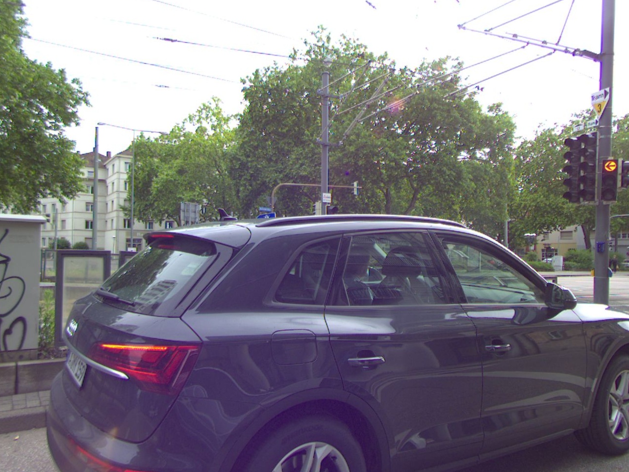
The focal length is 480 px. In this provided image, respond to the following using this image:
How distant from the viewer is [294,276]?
2.38 metres

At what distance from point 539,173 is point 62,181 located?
69767mm

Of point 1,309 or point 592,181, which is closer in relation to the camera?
point 1,309

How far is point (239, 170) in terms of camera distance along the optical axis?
44144 millimetres

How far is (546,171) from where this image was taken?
7585cm

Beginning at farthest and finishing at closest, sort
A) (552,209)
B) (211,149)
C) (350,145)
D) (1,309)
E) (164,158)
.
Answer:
(552,209)
(164,158)
(211,149)
(350,145)
(1,309)

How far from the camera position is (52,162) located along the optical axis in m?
31.9

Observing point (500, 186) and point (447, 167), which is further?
point (500, 186)

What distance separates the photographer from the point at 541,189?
7540 centimetres

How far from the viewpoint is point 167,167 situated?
58990 millimetres

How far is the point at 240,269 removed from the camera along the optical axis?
2170 millimetres

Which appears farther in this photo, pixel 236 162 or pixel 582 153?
pixel 236 162

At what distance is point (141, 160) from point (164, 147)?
3.45m

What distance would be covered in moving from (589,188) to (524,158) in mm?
78122

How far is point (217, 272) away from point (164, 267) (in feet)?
3.64

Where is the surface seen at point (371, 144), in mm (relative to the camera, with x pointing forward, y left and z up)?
(35799, -4117, 6434)

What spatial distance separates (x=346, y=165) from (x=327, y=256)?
35.0 m

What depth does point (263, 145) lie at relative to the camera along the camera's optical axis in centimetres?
4592

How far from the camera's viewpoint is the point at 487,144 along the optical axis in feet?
144

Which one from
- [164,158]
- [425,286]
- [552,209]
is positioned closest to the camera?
[425,286]

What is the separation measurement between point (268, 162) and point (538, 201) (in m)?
47.1

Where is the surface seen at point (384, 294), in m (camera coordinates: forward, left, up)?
(2.99, -0.43, -0.35)

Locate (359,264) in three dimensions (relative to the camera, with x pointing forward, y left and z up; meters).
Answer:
(3.69, -0.34, -0.21)
